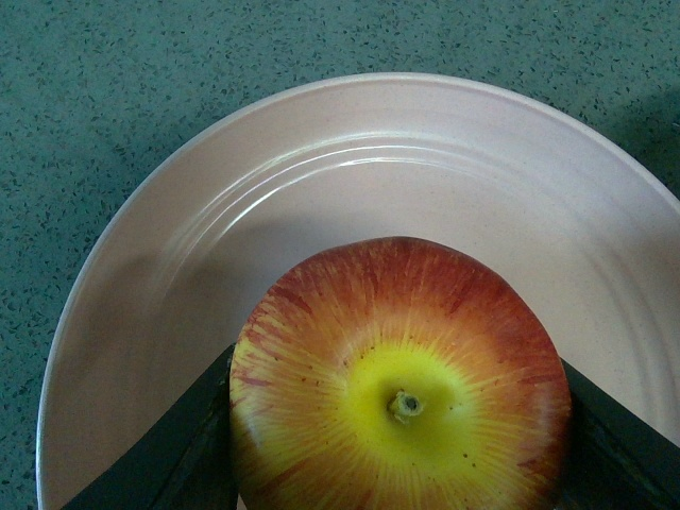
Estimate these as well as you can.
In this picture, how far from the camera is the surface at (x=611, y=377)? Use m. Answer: 0.135 metres, roughly.
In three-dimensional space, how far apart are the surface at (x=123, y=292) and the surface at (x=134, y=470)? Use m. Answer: Around 0.079 metres, point to point.
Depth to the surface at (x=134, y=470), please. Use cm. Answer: The depth is 6.2 centimetres.
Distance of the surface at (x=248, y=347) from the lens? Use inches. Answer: Approximately 3.0 inches.
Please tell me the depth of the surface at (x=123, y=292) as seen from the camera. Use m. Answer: I'd say 0.129 metres.
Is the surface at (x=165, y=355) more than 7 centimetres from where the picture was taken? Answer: Yes
